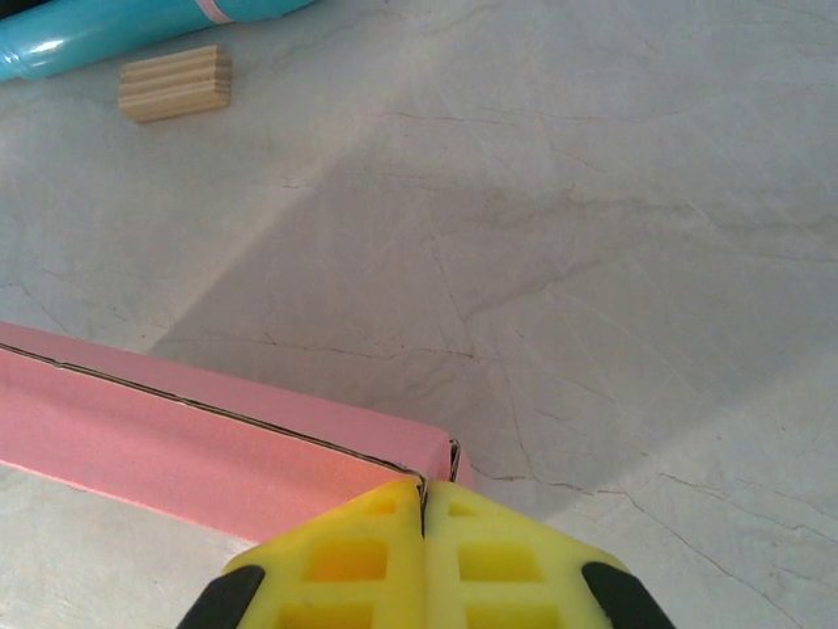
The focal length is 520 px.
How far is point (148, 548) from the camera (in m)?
0.249
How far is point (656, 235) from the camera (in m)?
0.219
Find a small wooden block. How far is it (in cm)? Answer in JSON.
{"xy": [190, 81], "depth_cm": 27.1}
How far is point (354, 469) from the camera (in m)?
0.096
